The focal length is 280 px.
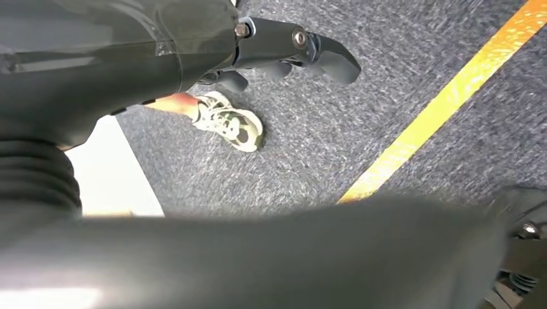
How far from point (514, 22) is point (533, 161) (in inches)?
9.98

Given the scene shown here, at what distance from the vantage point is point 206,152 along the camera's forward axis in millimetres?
1022

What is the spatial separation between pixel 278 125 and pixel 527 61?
55.3cm

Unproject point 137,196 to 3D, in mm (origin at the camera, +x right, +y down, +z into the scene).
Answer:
(-649, 191, 1330)

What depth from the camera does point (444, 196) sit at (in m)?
0.56

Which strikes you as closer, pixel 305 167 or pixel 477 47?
pixel 477 47

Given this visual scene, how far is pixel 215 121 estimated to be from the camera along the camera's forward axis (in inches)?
34.26

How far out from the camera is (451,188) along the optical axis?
1.832ft

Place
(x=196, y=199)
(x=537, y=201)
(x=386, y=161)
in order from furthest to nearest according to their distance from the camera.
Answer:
(x=196, y=199)
(x=386, y=161)
(x=537, y=201)

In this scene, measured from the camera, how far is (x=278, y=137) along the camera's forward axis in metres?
0.83

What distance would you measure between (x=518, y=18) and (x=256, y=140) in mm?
631

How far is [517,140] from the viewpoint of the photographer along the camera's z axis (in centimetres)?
49.4

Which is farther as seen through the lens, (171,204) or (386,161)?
(171,204)

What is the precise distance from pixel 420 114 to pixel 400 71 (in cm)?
10.9

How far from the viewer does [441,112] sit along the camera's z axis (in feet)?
1.87

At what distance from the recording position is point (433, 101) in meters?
0.58

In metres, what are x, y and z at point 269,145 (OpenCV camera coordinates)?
(-0.011, -0.035, 0.844)

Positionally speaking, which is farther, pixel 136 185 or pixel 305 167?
pixel 136 185

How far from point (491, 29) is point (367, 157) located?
0.34 m

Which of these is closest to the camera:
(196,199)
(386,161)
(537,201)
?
(537,201)

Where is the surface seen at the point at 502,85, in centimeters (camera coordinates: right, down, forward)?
(42.1, -13.1, 50.9)

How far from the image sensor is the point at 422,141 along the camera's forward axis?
592 millimetres

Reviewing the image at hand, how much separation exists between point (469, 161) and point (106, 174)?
1.43 meters
